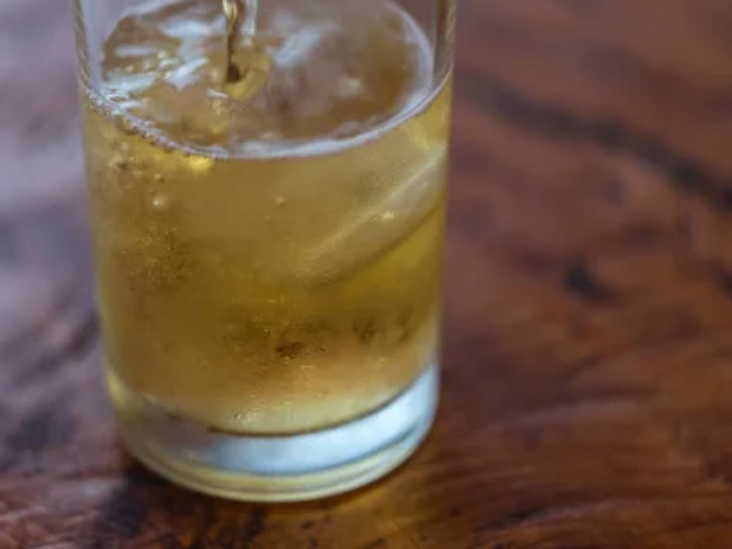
distance camera the ice cube near (378, 218)
Measure in metres. No need to be exact.
Answer:
Its depth is about 0.38 m.
If I'm looking through this camera, how far away is pixel (604, 441)? Measure in metres. No need to be exact.
Answer:
I'd estimate 0.41 m.
How far away from the viewer does the amber liquid near (268, 209) sit? Measure in metres. No need to be exact.
Answer:
It's roughly 0.37 m from the lens.
